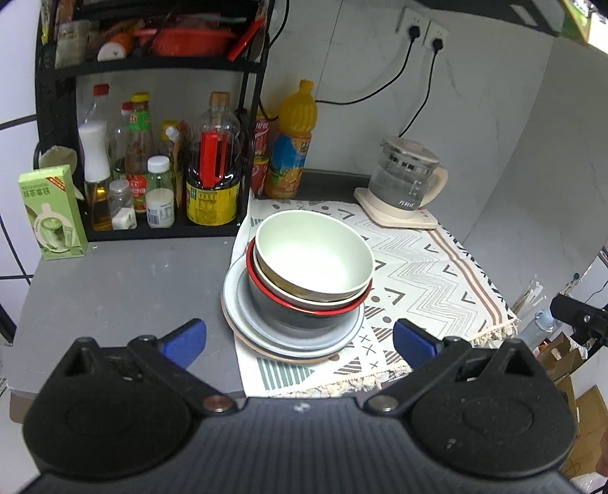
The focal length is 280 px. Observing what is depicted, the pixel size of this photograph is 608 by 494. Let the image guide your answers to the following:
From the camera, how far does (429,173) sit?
0.616 metres

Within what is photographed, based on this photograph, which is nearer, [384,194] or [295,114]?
[295,114]

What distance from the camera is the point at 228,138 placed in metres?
0.439

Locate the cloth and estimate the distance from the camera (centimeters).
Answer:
(429,273), 58.5 centimeters

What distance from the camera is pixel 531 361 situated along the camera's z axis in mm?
67

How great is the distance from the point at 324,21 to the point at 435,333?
0.690 m

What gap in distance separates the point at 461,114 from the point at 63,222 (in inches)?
43.02

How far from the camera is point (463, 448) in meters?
0.040

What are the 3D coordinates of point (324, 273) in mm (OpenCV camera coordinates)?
(35, 29, 400)

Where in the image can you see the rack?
(243, 114)

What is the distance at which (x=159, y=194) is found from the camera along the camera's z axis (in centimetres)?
46.2

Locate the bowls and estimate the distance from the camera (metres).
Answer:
(314, 262), 0.409 metres

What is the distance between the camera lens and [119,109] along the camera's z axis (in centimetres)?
44.0

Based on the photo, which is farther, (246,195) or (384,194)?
(384,194)

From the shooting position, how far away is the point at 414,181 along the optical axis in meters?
0.625

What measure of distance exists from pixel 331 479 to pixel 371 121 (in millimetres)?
792

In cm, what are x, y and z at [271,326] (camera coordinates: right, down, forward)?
(-3.6, 9.2, 34.9)

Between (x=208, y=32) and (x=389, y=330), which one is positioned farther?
(x=389, y=330)

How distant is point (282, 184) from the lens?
64.2 cm

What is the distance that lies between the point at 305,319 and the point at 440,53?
2.606 ft

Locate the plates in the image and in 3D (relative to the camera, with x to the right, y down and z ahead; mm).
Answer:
[243, 315], at (-73, 79, 353)
